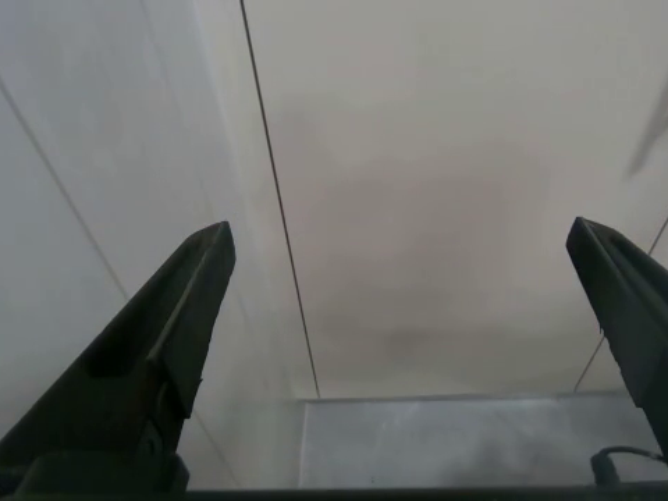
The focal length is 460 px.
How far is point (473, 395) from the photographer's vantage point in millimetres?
724

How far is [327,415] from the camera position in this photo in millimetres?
713

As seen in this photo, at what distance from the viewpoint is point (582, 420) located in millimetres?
688

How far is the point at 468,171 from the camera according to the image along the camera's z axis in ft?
1.433

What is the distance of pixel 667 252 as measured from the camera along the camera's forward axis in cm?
50.2

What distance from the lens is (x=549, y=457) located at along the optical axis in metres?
0.656

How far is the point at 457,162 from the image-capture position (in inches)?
16.95

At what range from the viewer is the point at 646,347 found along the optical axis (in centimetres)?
8.9

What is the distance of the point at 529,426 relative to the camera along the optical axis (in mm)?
687
